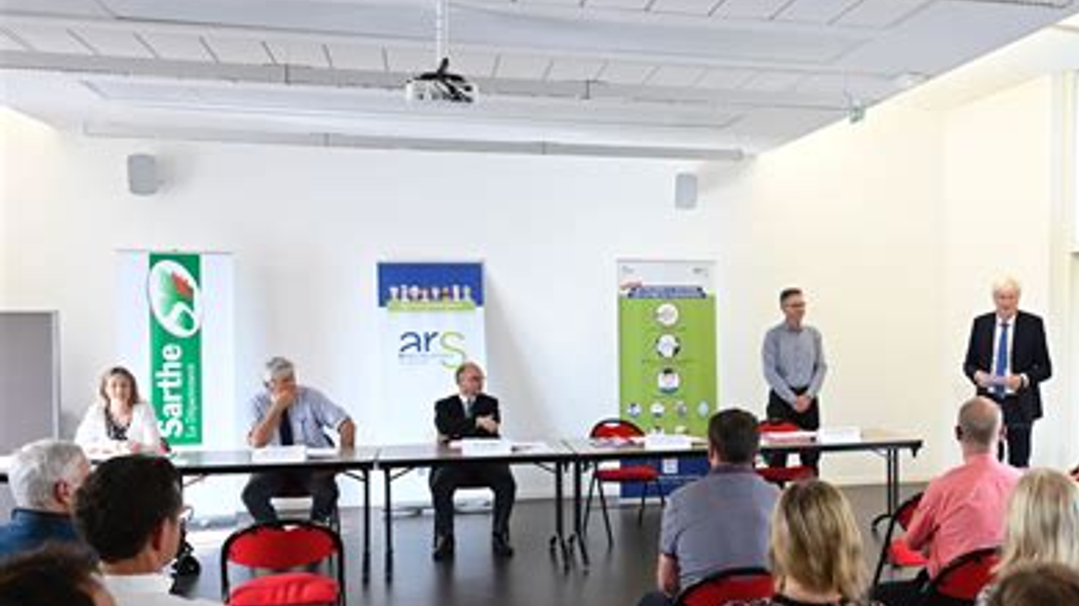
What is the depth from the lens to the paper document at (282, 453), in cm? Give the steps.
Opposite edges: (251, 453), (307, 454)
Actual size parallel to the image plane ≈ 31.7 cm
Size in pixels = √((307 - 251)² + (454 - 453)²) = 56 px
Focal length ≈ 1100 px
Depth = focal length · actual size / size in pixels = 1100 · 31.7 / 56 = 622.7 cm
